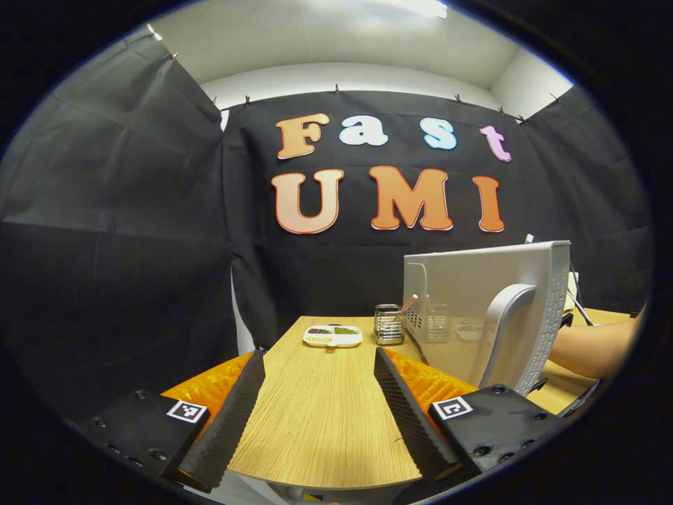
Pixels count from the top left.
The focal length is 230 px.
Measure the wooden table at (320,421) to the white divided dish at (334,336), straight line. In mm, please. Estimated: 357 millimetres.
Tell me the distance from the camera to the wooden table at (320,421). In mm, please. 233 millimetres from the camera.
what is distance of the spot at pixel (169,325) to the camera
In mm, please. About 546 millimetres.
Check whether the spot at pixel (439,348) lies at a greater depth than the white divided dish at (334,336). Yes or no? no
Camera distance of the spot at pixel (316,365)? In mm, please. Around 432 millimetres.
